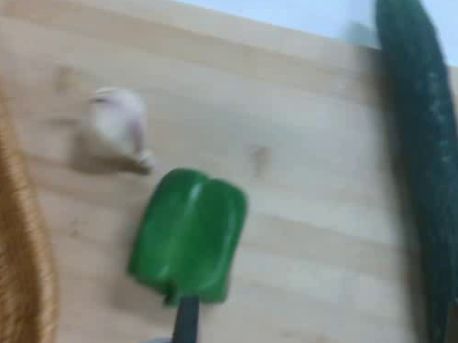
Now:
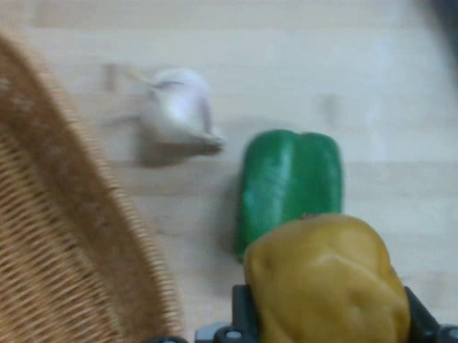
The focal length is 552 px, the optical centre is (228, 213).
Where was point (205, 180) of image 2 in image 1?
[127, 197]
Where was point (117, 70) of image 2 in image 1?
[70, 74]
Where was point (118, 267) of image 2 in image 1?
[18, 260]
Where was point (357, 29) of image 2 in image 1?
[305, 92]
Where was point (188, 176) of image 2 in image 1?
[112, 190]
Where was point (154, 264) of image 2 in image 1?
[38, 268]
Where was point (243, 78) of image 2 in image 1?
[188, 110]
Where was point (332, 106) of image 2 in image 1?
[263, 157]
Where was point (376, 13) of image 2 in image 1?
[326, 81]
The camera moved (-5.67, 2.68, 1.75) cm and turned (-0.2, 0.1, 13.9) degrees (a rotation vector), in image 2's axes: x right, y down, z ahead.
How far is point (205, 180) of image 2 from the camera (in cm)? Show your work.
In image 1: (127, 197)
Lens distortion: small
Corrected for the turn = (127, 197) rotated by (0.2, -0.1, -13.9) degrees = (125, 220)
Parallax in x = 125 − 205 = -80 px
Pixels from centre = 125 − 228 = -103 px
Depth = (focal length × move right − pixels from centre × move ahead) ÷ parallax = (552 × (-5.67) − (-103) × 1.75) ÷ (-80) = (-3129.84 − (-180.25)) ÷ (-80) = -2949.59 ÷ (-80) = 36.9 cm
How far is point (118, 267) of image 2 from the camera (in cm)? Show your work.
In image 1: (18, 260)
Lens distortion: small
Corrected for the turn = (18, 260) rotated by (0.2, -0.1, -13.9) degrees = (34, 307)
Parallax in x = 34 − 118 = -84 px
Pixels from centre = 34 − 228 = -194 px
Depth = (focal length × move right − pixels from centre × move ahead) ÷ parallax = (552 × (-5.67) − (-194) × 1.75) ÷ (-84) = (-3129.84 − (-339.5)) ÷ (-84) = -2790.34 ÷ (-84) = 33.2 cm
